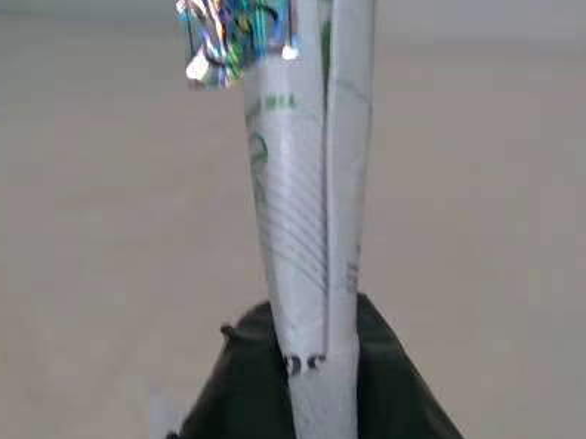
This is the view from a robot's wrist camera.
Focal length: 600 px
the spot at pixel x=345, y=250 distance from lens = 8 centimetres
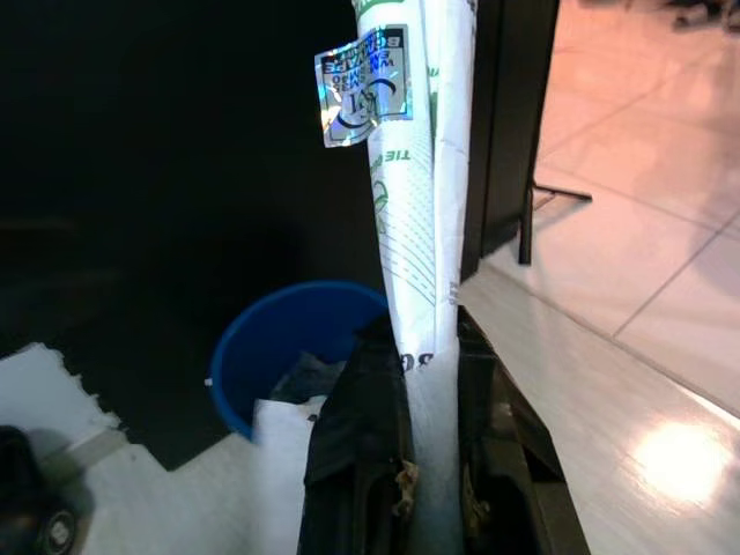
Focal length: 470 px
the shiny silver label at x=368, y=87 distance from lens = 10 centimetres
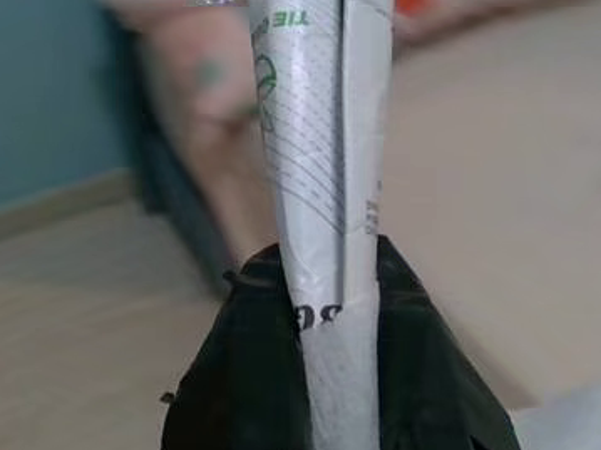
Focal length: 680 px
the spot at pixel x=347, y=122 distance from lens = 9 centimetres
